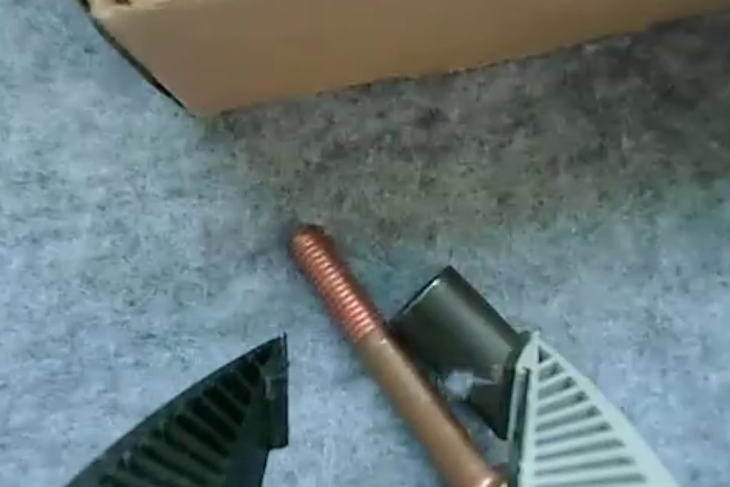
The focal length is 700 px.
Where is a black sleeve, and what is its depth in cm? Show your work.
Position in the image: (456, 327)
Edges: (447, 378), (502, 318)
Size in the image = √((502 − 447)² + (378 − 318)²) = 81 px
Physical size ≈ 1.6 cm
Distance from the camera = focal length × physical size / size in the image = 700 × 1.6 / 81 = 13.8 cm
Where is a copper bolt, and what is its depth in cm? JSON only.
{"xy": [371, 347], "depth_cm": 14.0}
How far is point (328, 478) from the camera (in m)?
0.146
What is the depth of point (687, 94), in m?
0.142
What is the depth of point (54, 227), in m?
0.152
